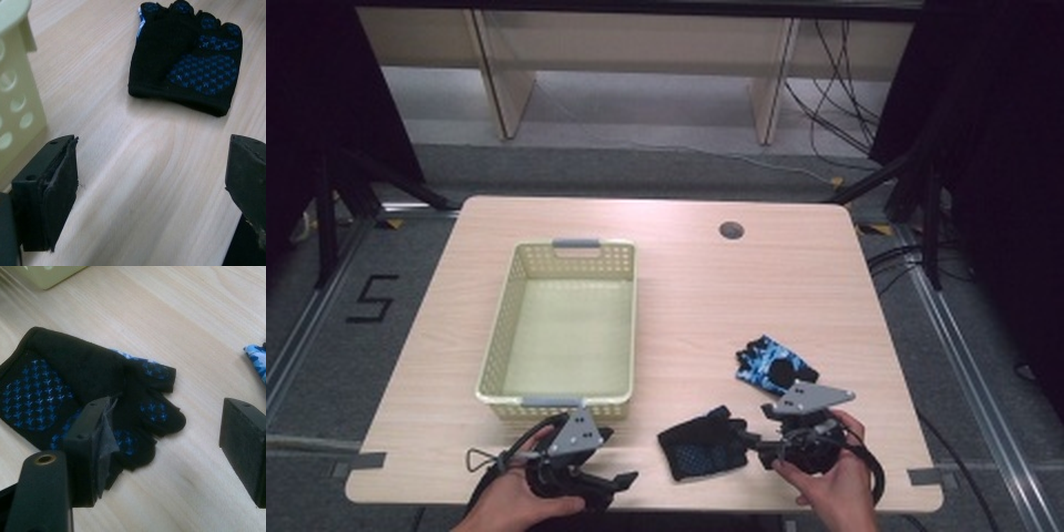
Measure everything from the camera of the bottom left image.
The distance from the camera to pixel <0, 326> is 20.6 cm.
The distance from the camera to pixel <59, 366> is 16.7 cm.
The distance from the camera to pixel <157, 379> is 16.2 cm.
